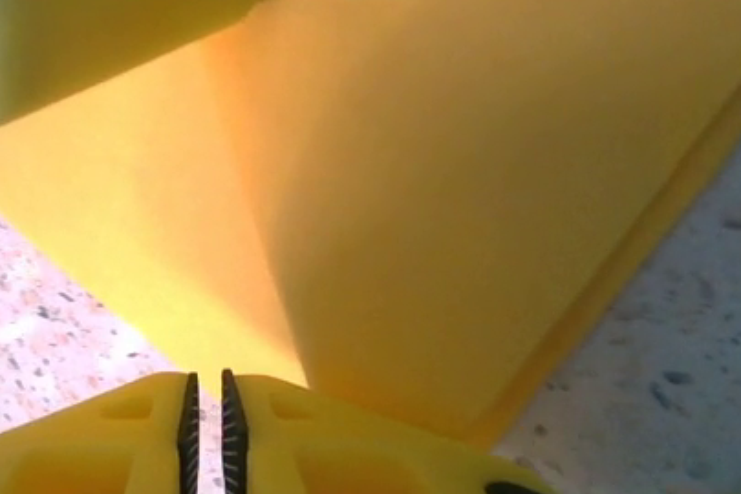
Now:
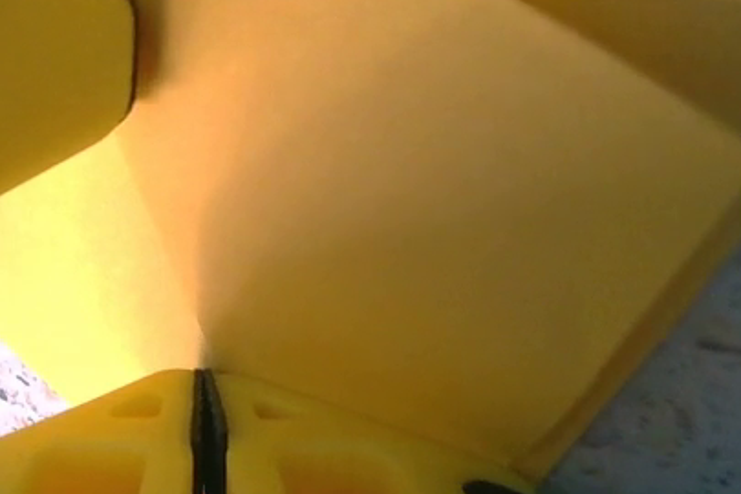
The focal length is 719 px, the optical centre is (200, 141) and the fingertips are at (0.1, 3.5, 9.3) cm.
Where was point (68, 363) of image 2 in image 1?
[122, 278]
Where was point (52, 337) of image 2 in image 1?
[103, 253]
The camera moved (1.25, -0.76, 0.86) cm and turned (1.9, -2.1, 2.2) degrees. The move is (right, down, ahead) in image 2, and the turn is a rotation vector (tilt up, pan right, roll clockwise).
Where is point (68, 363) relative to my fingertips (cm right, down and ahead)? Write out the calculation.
In image 1: (122, 278)
Lens distortion: small
Corrected for the turn = (122, 278) rotated by (-1.9, 2.1, -2.2) degrees = (154, 305)
Parallax in x = 154 − 68 = 86 px
Pixels from centre = 154 − 200 = -46 px
Depth = (focal length × move right − pixels from centre × move ahead) / parallax = (719 × 1.25 − (-46) × 0.86) / 86 = (898.75 − (-39.56)) / 86 = 938.31 / 86 = 10.9 cm
Right of the camera = (x − centre x) × depth / focal length = (68 − 200) × 10.9 / 719 = -2.0 cm
Down from the camera = (y − centre y) × depth / focal length = (363 − 141) × 10.9 / 719 = 3.4 cm
Offset = (right, down, depth) − fingertips = (-2.0, 3.4, 10.9) − (0.1, 3.5, 9.3) = (-2.1, -0.1, 1.6) cm
Between the fingers? maybe
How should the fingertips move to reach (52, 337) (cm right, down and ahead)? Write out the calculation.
In image 1: (103, 253)
Lens distortion: small
Corrected for the turn = (103, 253) rotated by (-1.9, 2.1, -2.2) degrees = (134, 280)
Parallax in x = 134 − 52 = 82 px
Pixels from centre = 134 − 200 = -66 px
Depth = (focal length × move right − pixels from centre × move ahead) / parallax = (719 × 1.25 − (-66) × 0.86) / 82 = (898.75 − (-56.76)) / 82 = 955.51 / 82 = 11.7 cm
Right of the camera = (x − centre x) × depth / focal length = (52 − 200) × 11.7 / 719 = -2.4 cm
Down from the camera = (y − centre y) × depth / focal length = (337 − 141) × 11.7 / 719 = 3.2 cm
Offset = (right, down, depth) − fingertips = (-2.4, 3.2, 11.7) − (0.1, 3.5, 9.3) = (-2.5, -0.3, 2.4) cm
Between the fingers? no
